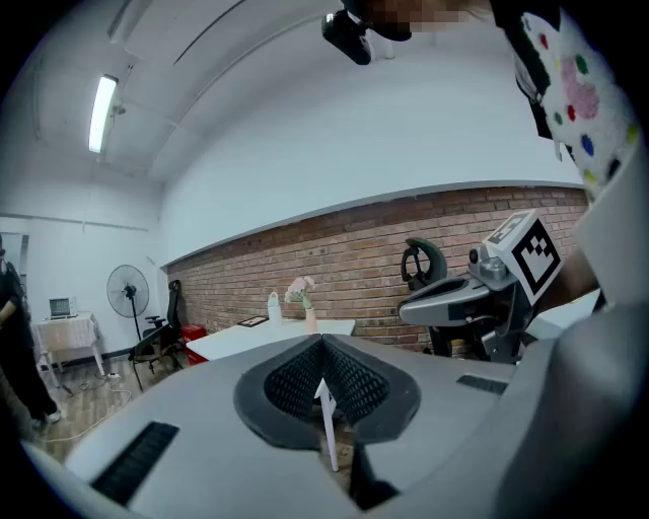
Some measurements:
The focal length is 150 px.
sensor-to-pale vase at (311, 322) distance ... 77.5 cm.
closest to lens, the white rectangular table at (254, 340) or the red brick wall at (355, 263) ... The white rectangular table.
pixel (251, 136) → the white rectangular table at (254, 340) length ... 166.2 cm.
